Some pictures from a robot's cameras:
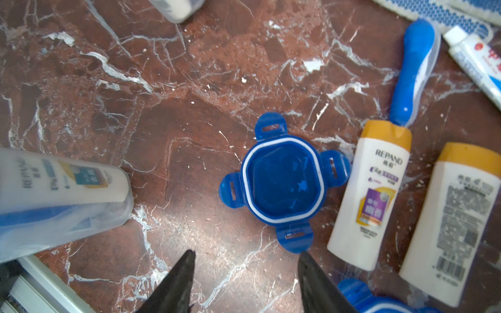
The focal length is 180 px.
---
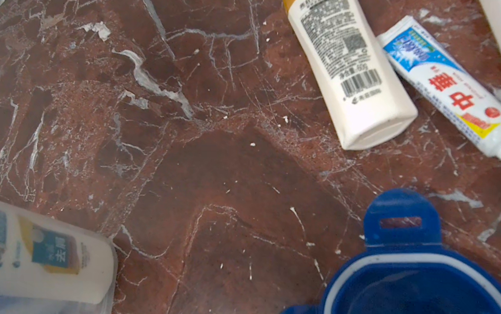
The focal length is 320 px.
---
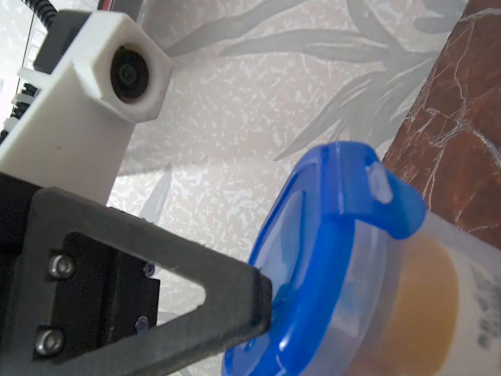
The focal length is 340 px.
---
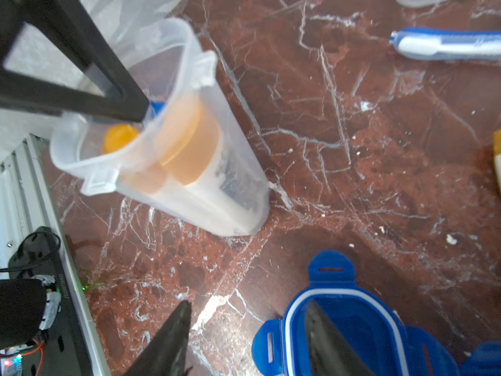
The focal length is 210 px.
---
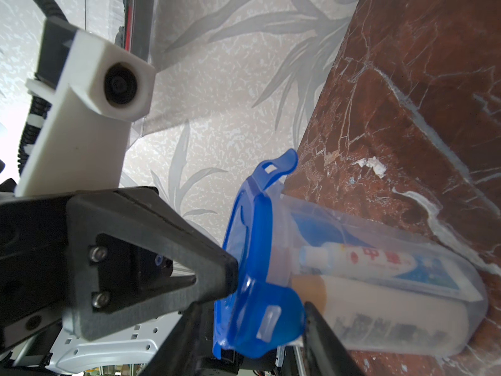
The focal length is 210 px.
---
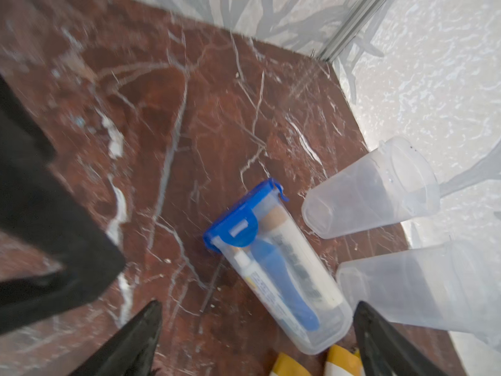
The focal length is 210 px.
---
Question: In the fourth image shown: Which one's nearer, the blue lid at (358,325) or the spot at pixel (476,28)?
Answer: Going with the blue lid at (358,325).

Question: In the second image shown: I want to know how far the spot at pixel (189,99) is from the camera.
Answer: Maybe 242 millimeters.

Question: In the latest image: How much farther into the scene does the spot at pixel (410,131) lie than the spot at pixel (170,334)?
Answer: The spot at pixel (410,131) is farther by 236 millimeters.

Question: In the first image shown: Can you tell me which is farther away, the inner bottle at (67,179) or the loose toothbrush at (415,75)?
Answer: It's the loose toothbrush.

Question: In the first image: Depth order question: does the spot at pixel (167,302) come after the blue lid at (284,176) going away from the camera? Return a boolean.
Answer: False

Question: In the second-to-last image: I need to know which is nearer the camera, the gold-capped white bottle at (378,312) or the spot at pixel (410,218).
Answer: The nearer one is the gold-capped white bottle at (378,312).

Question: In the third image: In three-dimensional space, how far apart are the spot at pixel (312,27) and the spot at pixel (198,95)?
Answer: Just about 164 millimeters.

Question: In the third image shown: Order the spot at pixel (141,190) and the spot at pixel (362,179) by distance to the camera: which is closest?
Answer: The spot at pixel (362,179) is the nearer one.

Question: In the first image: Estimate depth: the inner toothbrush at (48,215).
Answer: 122 millimeters, roughly.

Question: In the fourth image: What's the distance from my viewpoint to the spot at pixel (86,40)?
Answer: Around 98 millimeters.

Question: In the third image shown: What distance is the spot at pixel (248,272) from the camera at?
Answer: It's roughly 92 millimeters from the lens.

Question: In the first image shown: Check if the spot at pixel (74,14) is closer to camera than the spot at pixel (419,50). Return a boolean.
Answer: False

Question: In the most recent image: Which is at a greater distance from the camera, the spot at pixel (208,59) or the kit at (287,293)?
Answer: That would be the spot at pixel (208,59).

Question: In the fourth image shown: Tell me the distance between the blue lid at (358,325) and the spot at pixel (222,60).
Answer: 311 millimeters or so.

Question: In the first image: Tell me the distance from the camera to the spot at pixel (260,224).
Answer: That's 180 millimeters.

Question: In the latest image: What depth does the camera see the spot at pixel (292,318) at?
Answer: 195 millimeters, roughly.

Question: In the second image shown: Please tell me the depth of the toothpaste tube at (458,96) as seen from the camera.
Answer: The depth is 149 millimeters.

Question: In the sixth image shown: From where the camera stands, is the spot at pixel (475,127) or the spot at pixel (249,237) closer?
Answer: I'd say the spot at pixel (249,237).

